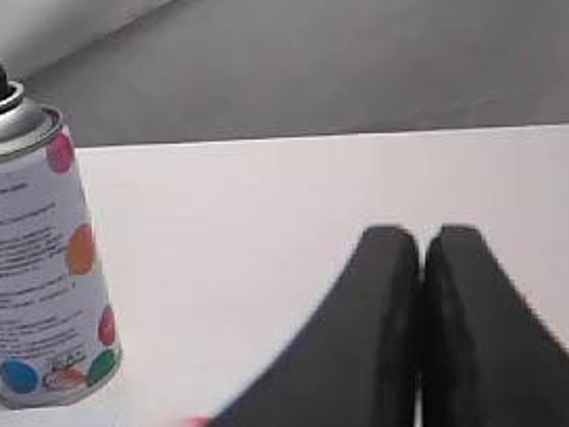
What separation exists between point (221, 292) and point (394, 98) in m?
0.491

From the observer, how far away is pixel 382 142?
0.706m

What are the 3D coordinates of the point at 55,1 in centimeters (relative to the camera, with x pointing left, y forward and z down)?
(22.1, 100.9, -20.6)

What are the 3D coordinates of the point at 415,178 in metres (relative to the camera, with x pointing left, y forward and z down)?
(-0.083, 0.654, -0.022)

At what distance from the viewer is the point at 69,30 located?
1.021 meters

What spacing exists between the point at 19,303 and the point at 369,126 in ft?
1.990

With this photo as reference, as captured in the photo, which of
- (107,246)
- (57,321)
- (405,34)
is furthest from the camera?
(405,34)

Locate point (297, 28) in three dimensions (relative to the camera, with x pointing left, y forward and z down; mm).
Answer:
(-11, 993, -180)

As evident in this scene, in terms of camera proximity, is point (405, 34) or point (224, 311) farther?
point (405, 34)

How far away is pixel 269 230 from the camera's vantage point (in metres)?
0.626

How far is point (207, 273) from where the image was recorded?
595mm

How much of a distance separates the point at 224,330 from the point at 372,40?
1.677ft

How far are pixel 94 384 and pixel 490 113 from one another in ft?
1.979

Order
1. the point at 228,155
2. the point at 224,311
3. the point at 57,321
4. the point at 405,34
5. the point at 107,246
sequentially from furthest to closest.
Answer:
the point at 405,34, the point at 228,155, the point at 107,246, the point at 224,311, the point at 57,321

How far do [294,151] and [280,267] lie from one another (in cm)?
14.9

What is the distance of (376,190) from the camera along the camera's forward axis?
0.649 m

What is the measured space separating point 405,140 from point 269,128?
14.61 inches

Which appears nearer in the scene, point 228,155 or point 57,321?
point 57,321

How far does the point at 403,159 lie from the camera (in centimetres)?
68.0

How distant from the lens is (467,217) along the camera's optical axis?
0.602m

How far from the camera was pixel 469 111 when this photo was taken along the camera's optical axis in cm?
101.4

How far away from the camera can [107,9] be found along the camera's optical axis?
3.297 feet

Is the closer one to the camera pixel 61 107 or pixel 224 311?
pixel 224 311
